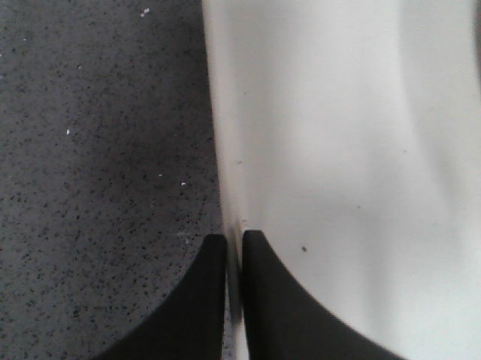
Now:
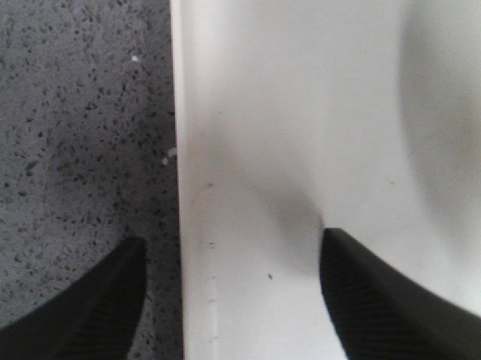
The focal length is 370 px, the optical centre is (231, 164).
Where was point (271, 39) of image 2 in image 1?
out of view
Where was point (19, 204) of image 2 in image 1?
[52, 40]
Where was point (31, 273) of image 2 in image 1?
[58, 77]
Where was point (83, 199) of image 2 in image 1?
[93, 36]
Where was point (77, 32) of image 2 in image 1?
out of view
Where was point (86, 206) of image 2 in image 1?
[95, 40]
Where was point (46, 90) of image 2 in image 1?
out of view
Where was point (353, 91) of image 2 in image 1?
out of view
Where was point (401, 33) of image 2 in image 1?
out of view
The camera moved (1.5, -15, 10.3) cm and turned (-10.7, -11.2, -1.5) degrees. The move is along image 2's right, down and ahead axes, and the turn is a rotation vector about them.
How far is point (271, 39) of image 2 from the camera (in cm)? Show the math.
Match in image 1: out of view, so can't triangulate
Estimated depth ≈ 13.6 cm
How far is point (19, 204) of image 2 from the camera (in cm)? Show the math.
Match in image 1: (52, 40)
Lens distortion: small
With the camera's turn undone = (52, 40) rotated by (10.7, 11.2, 1.5) degrees = (128, -34)
Disparity in y = -34 − 204 = -238 px
Pixels from centre = -34 − 164 = -198 px
Depth = (focal length × move down − pixels from centre × move ahead) / disparity = (370 × (-15) − (-198) × 10.3) / (-238) = (-5550 − (-2039.4)) / (-238) = -3510.6 / (-238) = 14.8 cm
